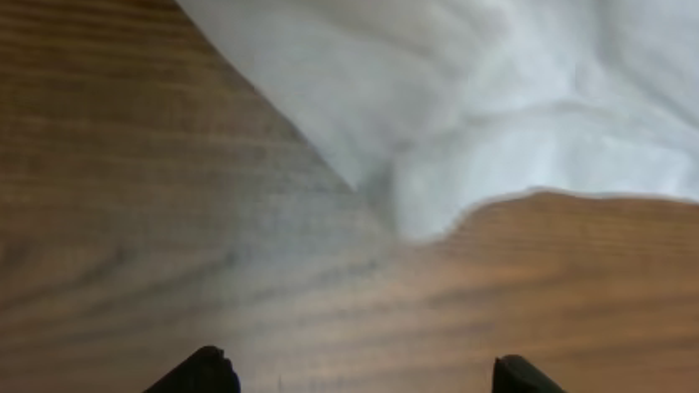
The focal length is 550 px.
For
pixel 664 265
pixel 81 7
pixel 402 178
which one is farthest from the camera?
pixel 664 265

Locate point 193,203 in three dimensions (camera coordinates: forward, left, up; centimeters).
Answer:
(16.4, 4.7, -0.2)

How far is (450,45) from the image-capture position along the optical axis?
0.148m

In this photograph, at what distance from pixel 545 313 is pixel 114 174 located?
0.515 feet

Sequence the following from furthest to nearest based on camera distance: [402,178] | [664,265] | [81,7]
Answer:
[664,265]
[402,178]
[81,7]

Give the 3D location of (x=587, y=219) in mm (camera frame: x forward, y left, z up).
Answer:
(183, -81, -8)

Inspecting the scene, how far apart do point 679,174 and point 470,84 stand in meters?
0.083

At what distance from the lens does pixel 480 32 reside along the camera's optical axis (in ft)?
0.483

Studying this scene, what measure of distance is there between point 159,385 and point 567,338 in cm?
17.6

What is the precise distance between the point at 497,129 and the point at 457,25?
0.114 feet

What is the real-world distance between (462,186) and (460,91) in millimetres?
32

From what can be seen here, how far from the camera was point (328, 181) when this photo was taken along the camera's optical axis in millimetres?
166

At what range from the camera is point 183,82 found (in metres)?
0.146

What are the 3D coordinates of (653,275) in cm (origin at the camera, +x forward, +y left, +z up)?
(20.0, -11.3, -2.9)

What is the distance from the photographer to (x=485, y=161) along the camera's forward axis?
6.59 inches

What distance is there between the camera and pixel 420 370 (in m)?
0.211

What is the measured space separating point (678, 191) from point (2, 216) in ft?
0.703

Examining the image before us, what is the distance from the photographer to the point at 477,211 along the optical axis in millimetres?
177

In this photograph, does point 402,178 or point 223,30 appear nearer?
point 223,30

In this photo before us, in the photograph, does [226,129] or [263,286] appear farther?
[263,286]

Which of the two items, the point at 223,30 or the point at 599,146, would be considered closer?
the point at 223,30

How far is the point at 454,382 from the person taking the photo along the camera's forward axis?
216 millimetres

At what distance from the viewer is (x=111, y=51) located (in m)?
0.140
